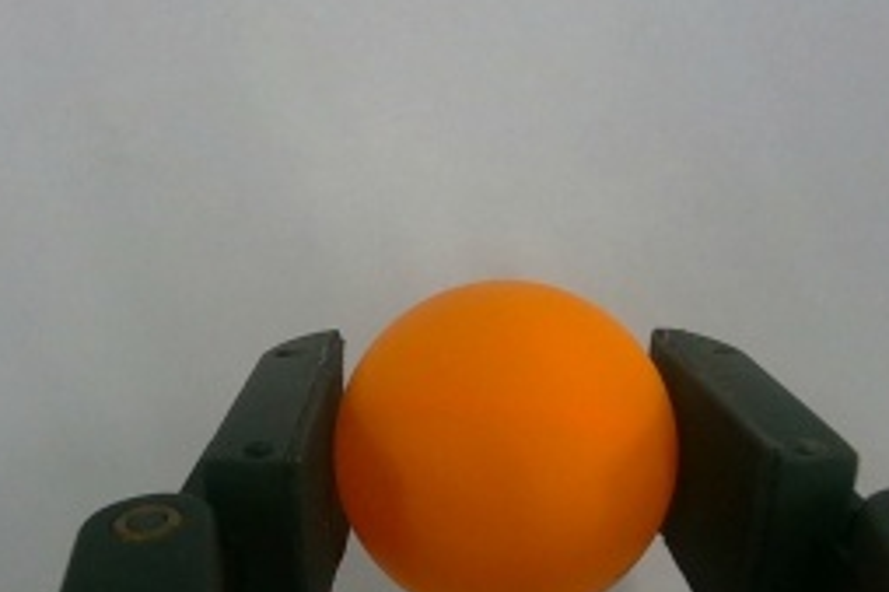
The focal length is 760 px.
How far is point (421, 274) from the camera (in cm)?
14.3
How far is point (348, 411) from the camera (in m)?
0.097
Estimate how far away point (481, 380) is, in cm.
8.9
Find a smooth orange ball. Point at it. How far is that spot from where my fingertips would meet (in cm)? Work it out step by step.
Where the fingertips would meet: pixel (502, 468), depth: about 11.2 cm
Smooth orange ball: pixel (502, 422), depth: about 8.8 cm
Forward = object depth - fingertip depth = 8.8 - 11.2 = -2.4 cm
Right of the fingertips: about -0.2 cm
Down from the fingertips: about -0.7 cm
Total distance = sqrt(forward^2 + right^2 + down^2) = sqrt((-2.4)^2 + (-0.2)^2 + (-0.7)^2) = 2.5 cm
